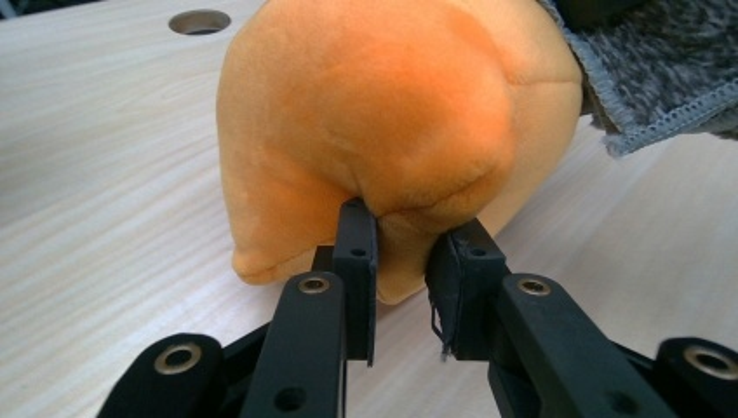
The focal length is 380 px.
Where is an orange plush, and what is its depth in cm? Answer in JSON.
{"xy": [401, 101], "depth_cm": 9.1}
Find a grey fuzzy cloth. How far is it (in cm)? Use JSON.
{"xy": [657, 56], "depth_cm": 10.6}
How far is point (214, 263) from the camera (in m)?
0.167
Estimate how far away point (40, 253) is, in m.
0.164
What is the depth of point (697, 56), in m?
0.101
